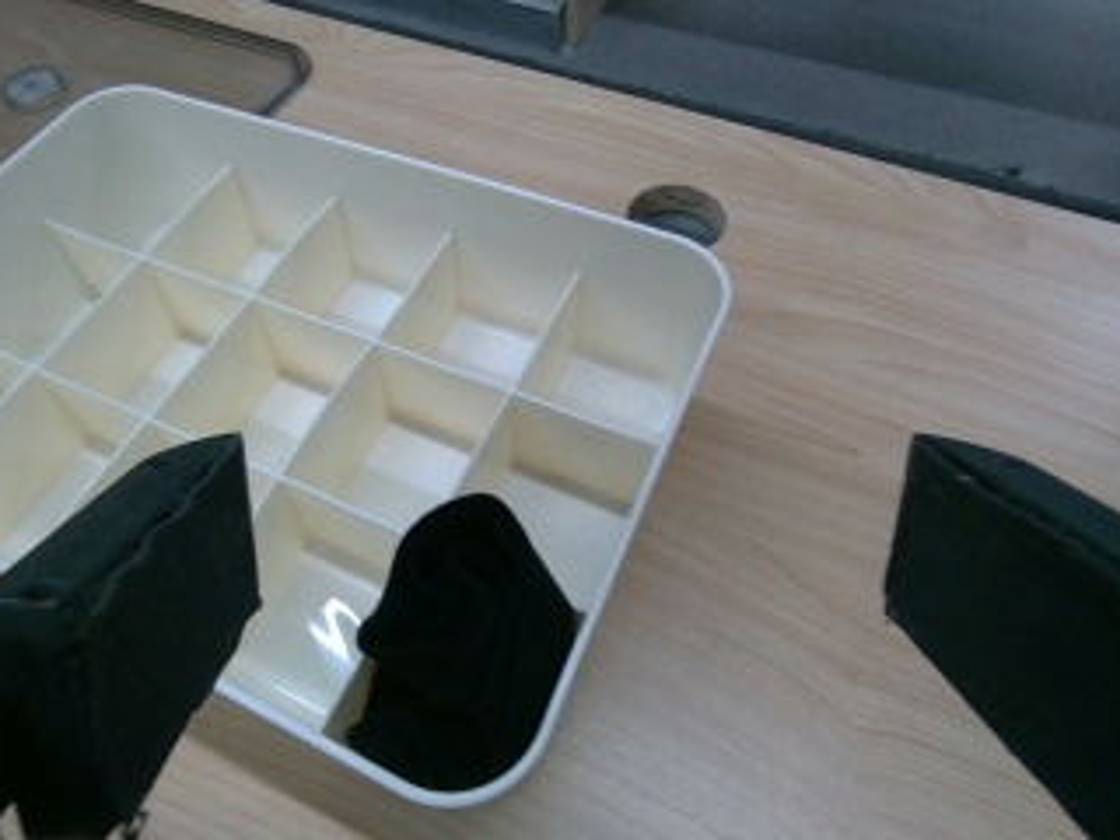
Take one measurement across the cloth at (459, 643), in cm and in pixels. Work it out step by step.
Real span ~ 5.3 cm
Edge pixels: (379, 605), (556, 689)
Span in pixels = sqrt((556 - 379)**2 + (689 - 605)**2) = 196 px
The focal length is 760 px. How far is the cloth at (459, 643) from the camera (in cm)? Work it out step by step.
Distance from the camera = focal length * real span / span in pixels = 760 * 5.3 / 196 = 20.6 cm
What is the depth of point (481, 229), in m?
0.301
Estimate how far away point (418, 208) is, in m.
0.307
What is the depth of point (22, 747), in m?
0.061
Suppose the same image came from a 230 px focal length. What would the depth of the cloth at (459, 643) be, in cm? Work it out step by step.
Distance from the camera = focal length * real span / span in pixels = 230 * 5.3 / 196 = 6.2 cm
